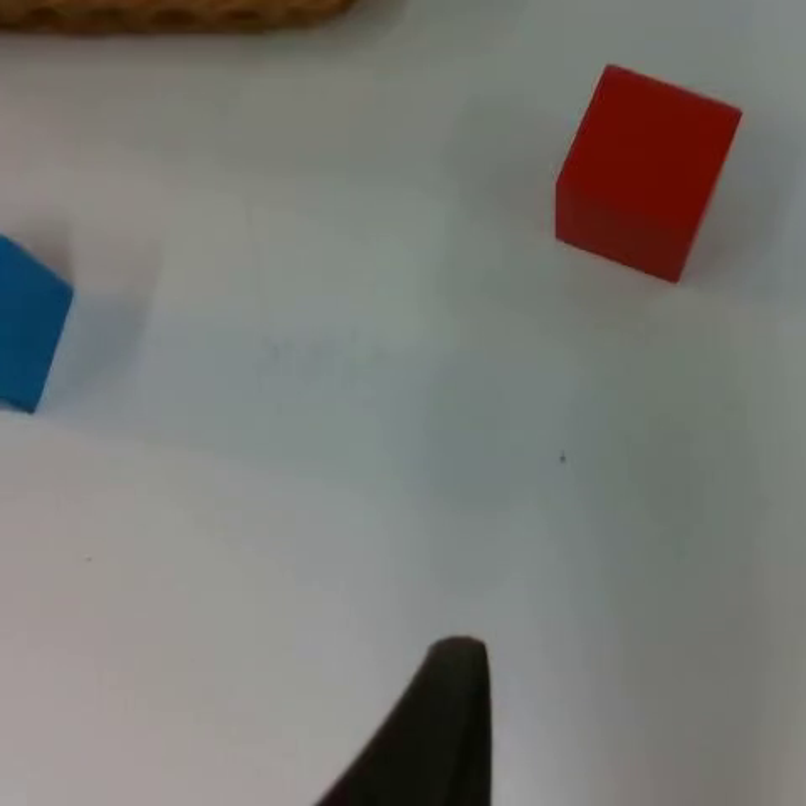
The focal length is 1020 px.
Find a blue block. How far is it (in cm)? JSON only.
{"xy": [36, 298], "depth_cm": 35.2}
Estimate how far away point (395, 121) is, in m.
0.391
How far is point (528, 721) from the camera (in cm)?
33.9
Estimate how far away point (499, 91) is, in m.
0.394
